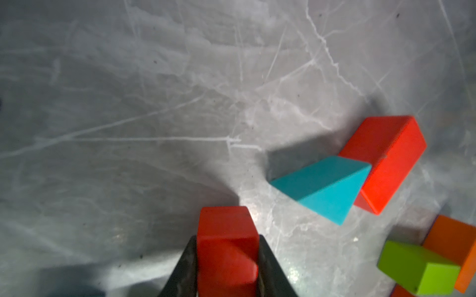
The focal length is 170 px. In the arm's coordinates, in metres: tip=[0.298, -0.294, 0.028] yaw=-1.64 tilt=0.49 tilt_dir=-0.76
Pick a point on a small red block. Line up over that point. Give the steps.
Small red block: at (223, 221)
Going straight down, the gripper lands at: (232, 243)
Error right in the image ≈ -0.006 m
Error up in the image ≈ 0.017 m
Image right, in the arm's axes = (cos(yaw), sin(yaw)) = (cos(-1.64), sin(-1.64)) = (-0.069, -0.998)
Image up, in the arm's axes = (-sin(yaw), cos(yaw)) = (0.998, -0.069)
Move = error right · image right + error up · image up = -0.006 · (-0.069, -0.998) + 0.017 · (0.998, -0.069) = (0.017, 0.005) m
Goal = tip + move = (0.298, -0.294) + (0.017, 0.005) = (0.315, -0.289) m
Length of the move = √(0.017² + 0.005²) = 0.018 m
Lined up before moving (within 0.02 m)? 0.018 < 0.02, so yes
